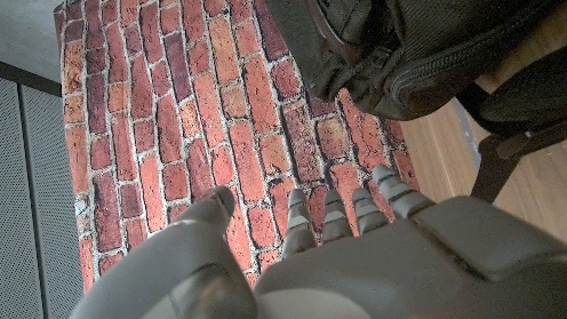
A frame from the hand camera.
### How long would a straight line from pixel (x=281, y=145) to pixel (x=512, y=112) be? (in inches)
They're about 19.1in apart.

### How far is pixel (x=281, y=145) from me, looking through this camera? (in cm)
Approximately 58.5cm.

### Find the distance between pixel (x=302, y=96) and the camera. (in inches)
That's 23.5in.

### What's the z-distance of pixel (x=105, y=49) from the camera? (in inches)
About 32.7in from the camera.

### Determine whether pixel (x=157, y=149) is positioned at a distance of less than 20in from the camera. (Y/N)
N

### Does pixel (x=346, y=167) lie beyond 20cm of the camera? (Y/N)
Y

